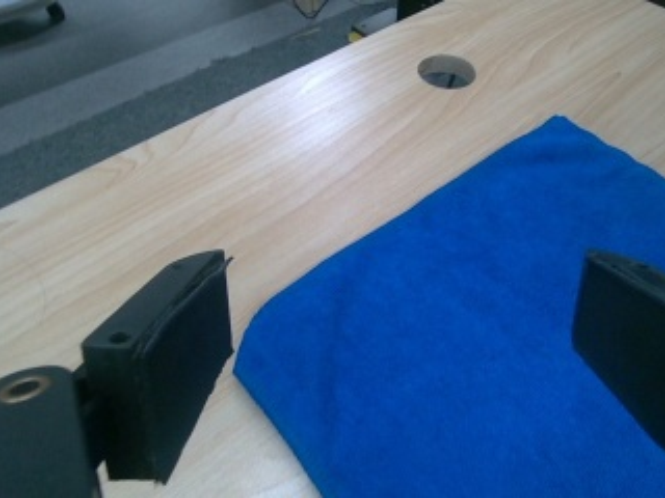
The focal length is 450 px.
distance between the table seen at x=225, y=164 and the cloth seen at x=493, y=312: 0.204m
the table seen at x=225, y=164 camera range: 0.322m
Distance (point x=560, y=355, point x=447, y=79): 0.247m
straight-line distance point x=612, y=115 to point x=202, y=42: 1.397m
